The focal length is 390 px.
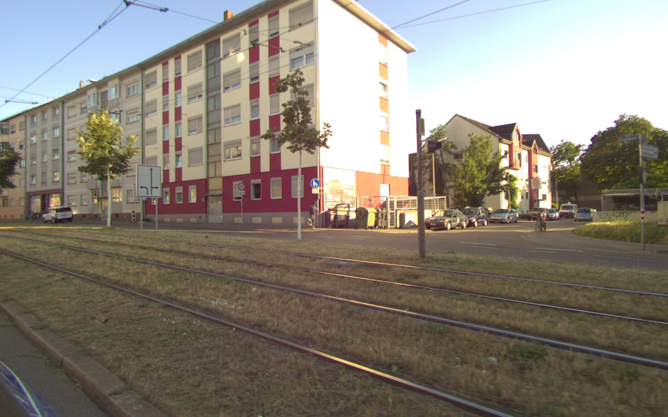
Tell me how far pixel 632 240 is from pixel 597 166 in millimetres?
34726

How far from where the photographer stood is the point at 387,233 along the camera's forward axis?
21.5 m

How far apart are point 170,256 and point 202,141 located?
25.5 meters

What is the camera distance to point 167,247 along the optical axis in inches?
463

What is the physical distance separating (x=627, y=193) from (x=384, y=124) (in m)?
19.5

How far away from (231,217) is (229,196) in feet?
5.63

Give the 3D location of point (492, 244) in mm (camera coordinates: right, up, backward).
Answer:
(6252, -1375, -15355)

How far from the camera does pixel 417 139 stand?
8.93m

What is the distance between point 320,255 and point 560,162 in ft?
279

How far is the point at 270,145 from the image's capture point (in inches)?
1112

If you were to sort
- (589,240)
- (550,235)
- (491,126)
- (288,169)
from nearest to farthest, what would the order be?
(589,240) → (550,235) → (288,169) → (491,126)

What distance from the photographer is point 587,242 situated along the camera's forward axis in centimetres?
1557

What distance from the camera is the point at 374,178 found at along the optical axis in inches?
1222

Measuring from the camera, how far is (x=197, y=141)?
33.4m

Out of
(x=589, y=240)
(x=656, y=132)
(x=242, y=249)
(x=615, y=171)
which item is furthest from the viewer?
(x=615, y=171)

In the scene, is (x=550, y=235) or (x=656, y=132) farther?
(x=656, y=132)

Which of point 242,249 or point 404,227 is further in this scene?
point 404,227

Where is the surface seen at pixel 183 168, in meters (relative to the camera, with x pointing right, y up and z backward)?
(-13.64, 3.57, -34.88)

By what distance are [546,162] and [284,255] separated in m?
68.5

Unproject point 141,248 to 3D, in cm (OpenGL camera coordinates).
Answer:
(-569, -116, -1145)

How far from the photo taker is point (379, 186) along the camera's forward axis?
31733 millimetres

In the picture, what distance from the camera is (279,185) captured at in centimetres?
2768

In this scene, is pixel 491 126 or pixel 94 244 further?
pixel 491 126
